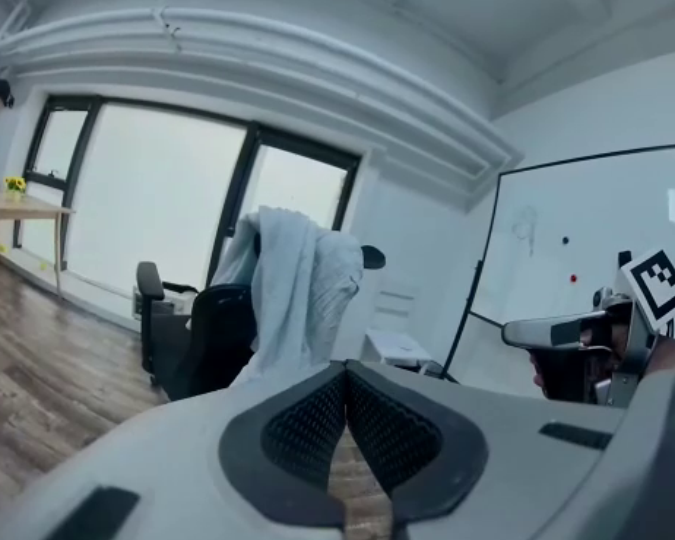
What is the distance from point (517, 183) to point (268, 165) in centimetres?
175.4

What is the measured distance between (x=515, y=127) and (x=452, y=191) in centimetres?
77.7

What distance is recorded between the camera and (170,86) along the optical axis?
1055 millimetres

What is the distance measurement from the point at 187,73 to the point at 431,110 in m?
1.754

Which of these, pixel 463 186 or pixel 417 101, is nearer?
pixel 417 101

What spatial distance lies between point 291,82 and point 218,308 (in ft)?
5.266

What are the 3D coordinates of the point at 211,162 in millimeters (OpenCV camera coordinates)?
(-1017, -847, 1503)

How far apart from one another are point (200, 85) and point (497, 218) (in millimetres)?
2188

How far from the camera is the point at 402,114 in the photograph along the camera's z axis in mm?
1318

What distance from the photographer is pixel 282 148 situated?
1.586 meters

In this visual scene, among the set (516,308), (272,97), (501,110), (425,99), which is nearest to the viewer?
(516,308)

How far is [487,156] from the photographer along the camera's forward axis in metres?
1.433

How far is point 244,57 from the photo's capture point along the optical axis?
96.2 centimetres

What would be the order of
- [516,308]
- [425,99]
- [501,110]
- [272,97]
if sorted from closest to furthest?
[516,308] < [425,99] < [272,97] < [501,110]

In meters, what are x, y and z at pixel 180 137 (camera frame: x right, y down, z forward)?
(-1.302, -1.068, 1.403)

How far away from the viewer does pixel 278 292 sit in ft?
1.135

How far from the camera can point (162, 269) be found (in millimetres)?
1555

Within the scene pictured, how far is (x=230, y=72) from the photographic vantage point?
1.129 meters

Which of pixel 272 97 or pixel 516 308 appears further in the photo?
pixel 272 97

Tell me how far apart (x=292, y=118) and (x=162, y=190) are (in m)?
1.195

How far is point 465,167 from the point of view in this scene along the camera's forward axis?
5.531 ft

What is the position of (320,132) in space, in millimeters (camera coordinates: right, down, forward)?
(-125, -1022, 1453)

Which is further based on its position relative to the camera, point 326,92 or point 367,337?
point 367,337
